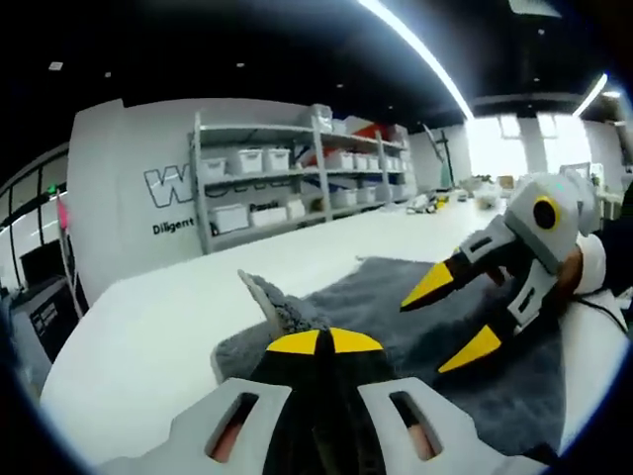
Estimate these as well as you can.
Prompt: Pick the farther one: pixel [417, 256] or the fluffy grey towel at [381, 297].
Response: Pixel [417, 256]

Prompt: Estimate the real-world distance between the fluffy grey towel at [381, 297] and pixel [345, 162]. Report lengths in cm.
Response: 297 centimeters

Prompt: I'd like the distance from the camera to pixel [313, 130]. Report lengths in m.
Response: 2.44 meters

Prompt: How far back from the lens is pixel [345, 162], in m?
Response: 2.97 meters

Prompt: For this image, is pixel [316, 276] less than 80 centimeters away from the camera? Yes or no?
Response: Yes

